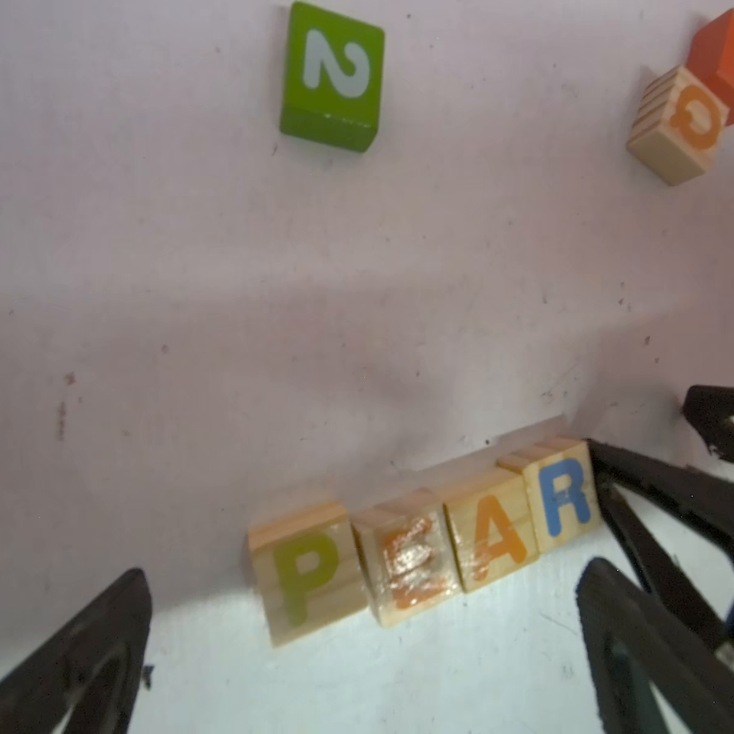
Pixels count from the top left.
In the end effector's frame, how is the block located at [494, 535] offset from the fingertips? right by 1.9 in, then down by 0.8 in, then forward by 1.3 in
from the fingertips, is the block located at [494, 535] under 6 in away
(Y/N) Y
